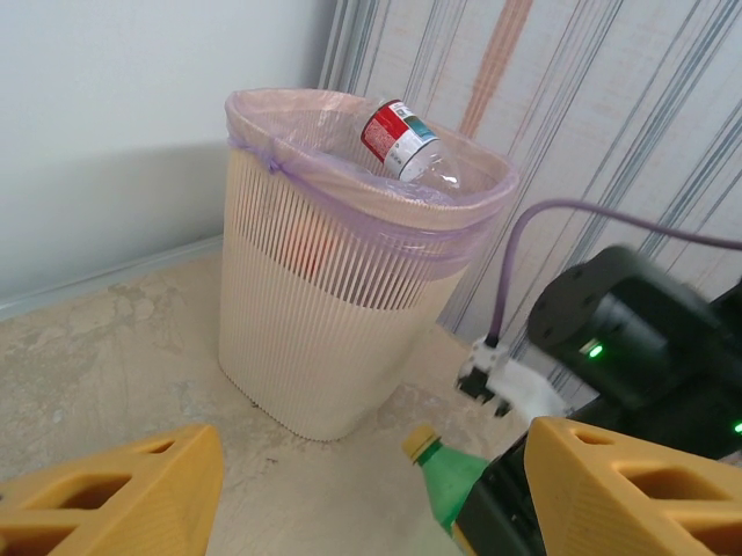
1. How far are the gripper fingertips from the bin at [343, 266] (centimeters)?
approximately 25.3 cm
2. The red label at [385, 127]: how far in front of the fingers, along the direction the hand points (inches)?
approximately 17.0 in
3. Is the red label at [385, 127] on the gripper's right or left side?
right
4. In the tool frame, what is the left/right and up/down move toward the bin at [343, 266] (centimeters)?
left: 2.0 cm, then down: 7.3 cm
